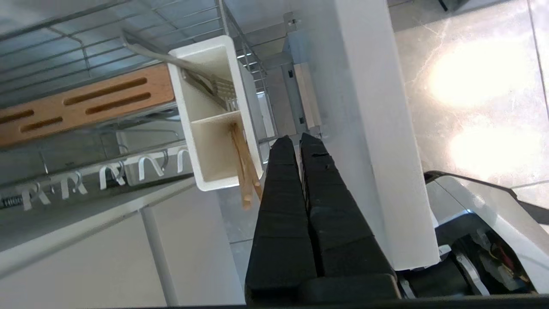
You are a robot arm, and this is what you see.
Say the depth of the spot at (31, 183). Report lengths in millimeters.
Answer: It's 433mm away.
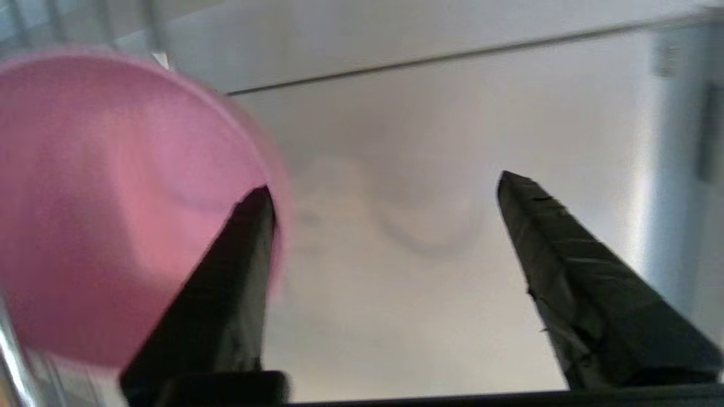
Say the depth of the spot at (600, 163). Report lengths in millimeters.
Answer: It's 179mm away.
